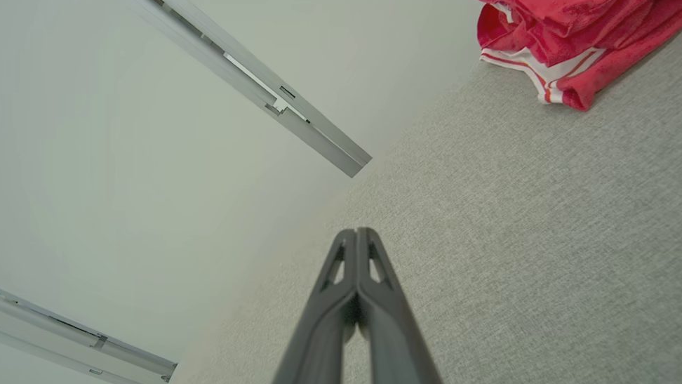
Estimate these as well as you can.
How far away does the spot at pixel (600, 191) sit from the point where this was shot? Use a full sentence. The depth of the spot at pixel (600, 191) is 19 cm.
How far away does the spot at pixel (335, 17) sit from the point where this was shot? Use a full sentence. The depth of the spot at pixel (335, 17) is 67 cm.
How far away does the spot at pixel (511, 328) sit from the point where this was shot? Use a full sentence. The depth of the spot at pixel (511, 328) is 18 cm.
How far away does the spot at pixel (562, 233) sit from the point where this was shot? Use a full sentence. The depth of the spot at pixel (562, 233) is 19 cm.
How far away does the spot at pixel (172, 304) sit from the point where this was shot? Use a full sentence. The depth of the spot at pixel (172, 304) is 108 cm.
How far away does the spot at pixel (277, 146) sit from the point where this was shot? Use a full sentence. The depth of the spot at pixel (277, 146) is 81 cm.
